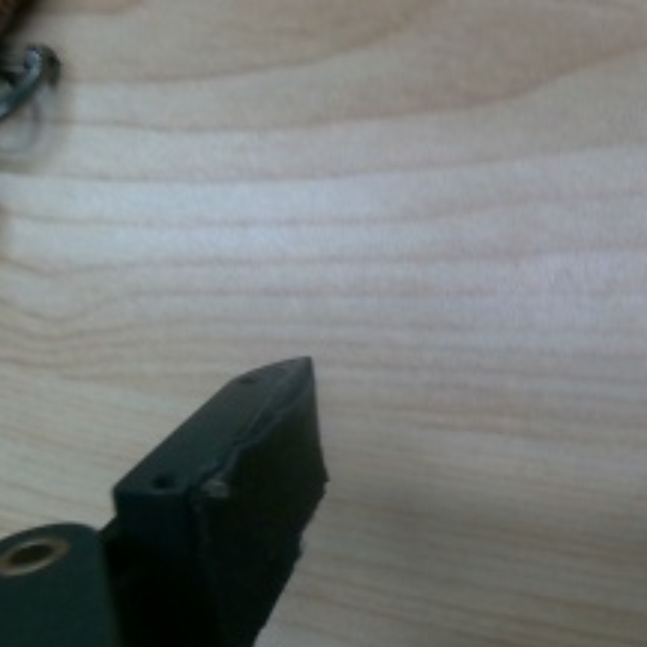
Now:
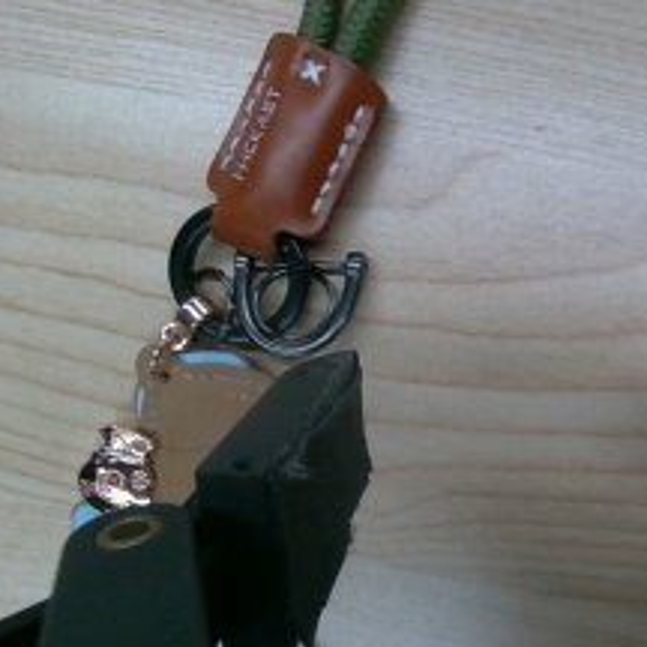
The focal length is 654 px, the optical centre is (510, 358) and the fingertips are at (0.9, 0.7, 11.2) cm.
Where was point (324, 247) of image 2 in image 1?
[13, 51]
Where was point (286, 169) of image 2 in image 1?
out of view
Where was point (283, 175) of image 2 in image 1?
out of view
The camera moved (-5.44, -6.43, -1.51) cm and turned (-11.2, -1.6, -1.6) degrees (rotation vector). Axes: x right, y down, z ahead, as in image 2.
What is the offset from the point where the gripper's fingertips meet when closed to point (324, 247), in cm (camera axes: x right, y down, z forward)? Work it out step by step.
Match in image 1: (13, 51)
Lens distortion: small
With the camera's turn undone = (13, 51) rotated by (11.2, 1.6, 1.6) degrees = (-6, -130)
Parallax in y = -130 − 247 = -377 px
Pixels from centre = -130 − 358 = -488 px
Depth = (focal length × move down − pixels from centre × move ahead) ÷ parallax = (654 × (-6.43) − (-488) × (-1.51)) ÷ (-377) = (-4205.22 − 736.88) ÷ (-377) = -4942.1 ÷ (-377) = 13.1 cm
Right of the camera = (x − centre x) × depth ÷ focal length = (324 − 510) × 13.1 ÷ 654 = -3.7 cm
Down from the camera = (y − centre y) × depth ÷ focal length = (247 − 358) × 13.1 ÷ 654 = -2.2 cm
Offset = (right, down, depth) − fingertips = (-3.7, -2.2, 13.1) − (0.9, 0.7, 11.2) = (-4.6, -2.9, 1.9) cm
Between the fingers? no
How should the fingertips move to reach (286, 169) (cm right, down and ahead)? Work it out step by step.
Match in image 1: out of view, so can't triangulate
Depth by eye ≈ 11.8 cm
Right of the camera = (x − centre x) × depth ÷ focal length = (286 − 510) × 11.8 ÷ 654 = -4.0 cm
Down from the camera = (y − centre y) × depth ÷ focal length = (169 − 358) × 11.8 ÷ 654 = -3.4 cm
Offset = (right, down, depth) − fingertips = (-4.0, -3.4, 11.8) − (0.9, 0.7, 11.2) = (-4.9, -4.1, 0.6) cm
Between the fingers? no
